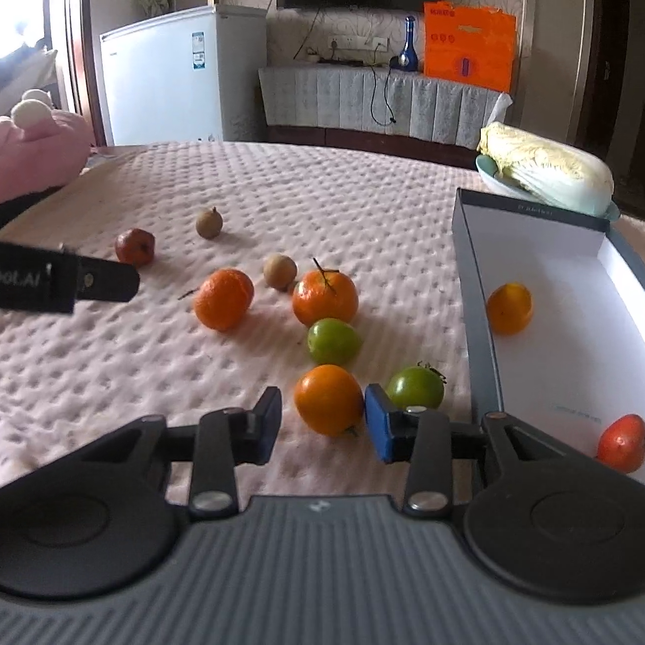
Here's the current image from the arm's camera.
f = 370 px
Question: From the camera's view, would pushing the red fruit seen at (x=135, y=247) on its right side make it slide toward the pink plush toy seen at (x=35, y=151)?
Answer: yes

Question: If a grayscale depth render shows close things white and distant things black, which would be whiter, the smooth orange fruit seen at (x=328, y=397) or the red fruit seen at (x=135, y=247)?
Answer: the smooth orange fruit

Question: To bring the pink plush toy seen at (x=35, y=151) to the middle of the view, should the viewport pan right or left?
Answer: left

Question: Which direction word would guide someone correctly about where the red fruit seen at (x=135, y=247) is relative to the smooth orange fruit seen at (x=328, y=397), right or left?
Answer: left

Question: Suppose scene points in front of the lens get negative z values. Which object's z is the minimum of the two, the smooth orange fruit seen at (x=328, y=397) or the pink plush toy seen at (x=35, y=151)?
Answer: the pink plush toy

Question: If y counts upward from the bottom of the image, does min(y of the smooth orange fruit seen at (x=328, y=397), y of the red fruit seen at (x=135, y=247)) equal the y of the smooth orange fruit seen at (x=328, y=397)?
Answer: yes

